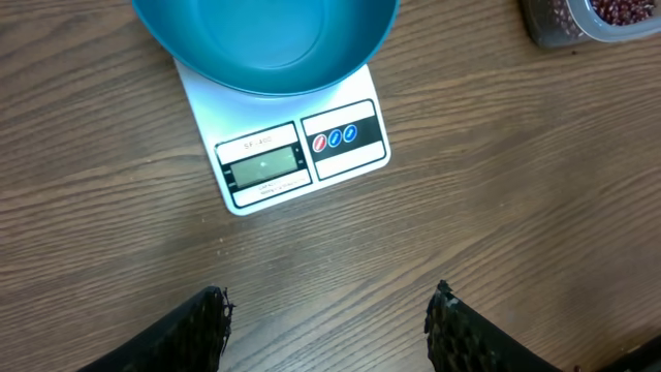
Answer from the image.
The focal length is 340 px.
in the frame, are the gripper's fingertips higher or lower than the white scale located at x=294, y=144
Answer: lower
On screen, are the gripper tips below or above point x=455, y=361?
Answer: above
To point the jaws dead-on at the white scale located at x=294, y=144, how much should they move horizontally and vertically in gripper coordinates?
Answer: left 1.2 inches, down 0.8 inches
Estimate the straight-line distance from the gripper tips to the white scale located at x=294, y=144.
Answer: 8.0 inches
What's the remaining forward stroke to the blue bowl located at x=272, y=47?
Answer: 8.3 inches
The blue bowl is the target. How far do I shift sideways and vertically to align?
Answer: left 1.8 inches, up 2.2 inches
